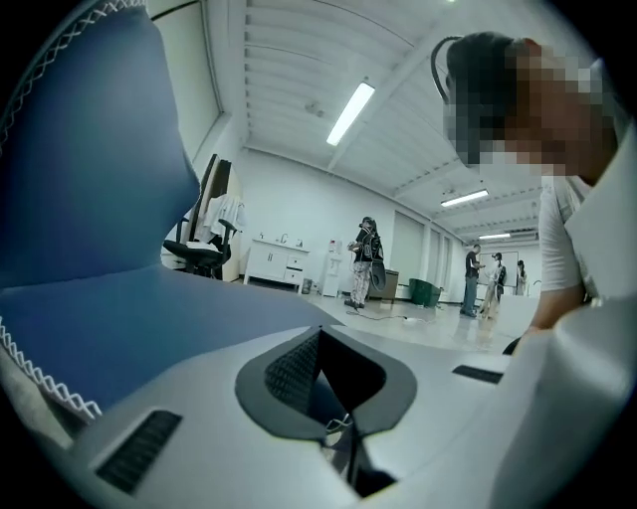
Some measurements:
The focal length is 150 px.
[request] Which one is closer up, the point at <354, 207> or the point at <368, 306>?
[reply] The point at <368, 306>.
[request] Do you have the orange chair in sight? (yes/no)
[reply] No.
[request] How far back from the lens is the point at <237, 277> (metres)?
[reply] About 2.67 m.
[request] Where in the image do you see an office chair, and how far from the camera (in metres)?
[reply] <200, 254>, 1.05 m
